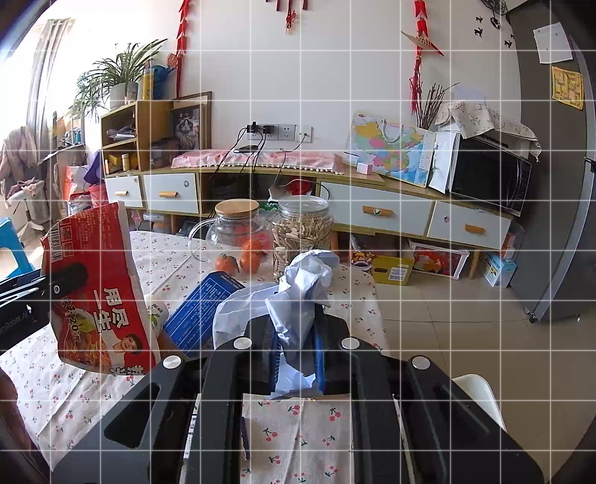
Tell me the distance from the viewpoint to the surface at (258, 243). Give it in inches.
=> approximately 16.1 in
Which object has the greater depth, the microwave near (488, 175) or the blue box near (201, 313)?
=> the microwave
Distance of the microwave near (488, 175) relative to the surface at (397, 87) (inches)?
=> approximately 22.7 in
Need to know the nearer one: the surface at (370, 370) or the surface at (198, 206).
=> the surface at (370, 370)
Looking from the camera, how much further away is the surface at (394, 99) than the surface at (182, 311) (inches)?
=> approximately 23.7 in
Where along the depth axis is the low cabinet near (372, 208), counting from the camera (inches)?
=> approximately 34.1 in
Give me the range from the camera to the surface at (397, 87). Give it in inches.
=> approximately 32.6 in
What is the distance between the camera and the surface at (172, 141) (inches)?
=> approximately 41.8 in
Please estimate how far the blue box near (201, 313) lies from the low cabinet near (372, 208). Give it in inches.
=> approximately 30.2 in
